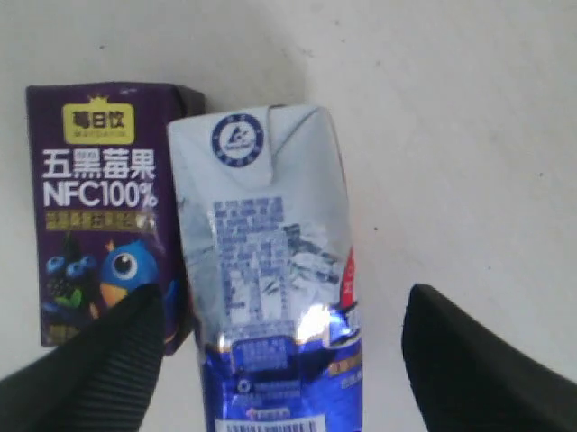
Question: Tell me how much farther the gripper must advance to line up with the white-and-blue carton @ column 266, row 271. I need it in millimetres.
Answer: 6 millimetres.

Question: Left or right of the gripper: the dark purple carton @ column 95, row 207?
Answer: Left.

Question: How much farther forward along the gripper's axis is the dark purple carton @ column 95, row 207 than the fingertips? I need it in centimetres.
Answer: 3.1 centimetres.

